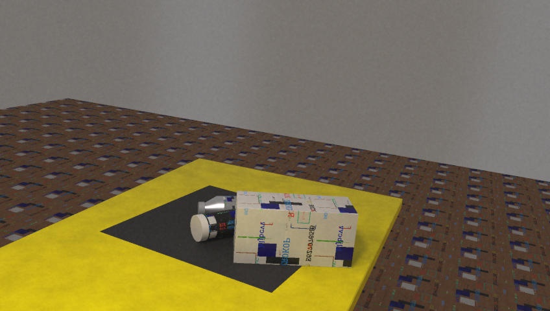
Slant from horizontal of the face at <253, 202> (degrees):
0 deg
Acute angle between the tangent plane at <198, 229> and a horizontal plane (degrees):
90 deg
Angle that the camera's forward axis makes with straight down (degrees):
75 deg
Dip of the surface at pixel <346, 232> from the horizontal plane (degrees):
90 deg
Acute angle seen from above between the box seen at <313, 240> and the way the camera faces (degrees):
84 deg
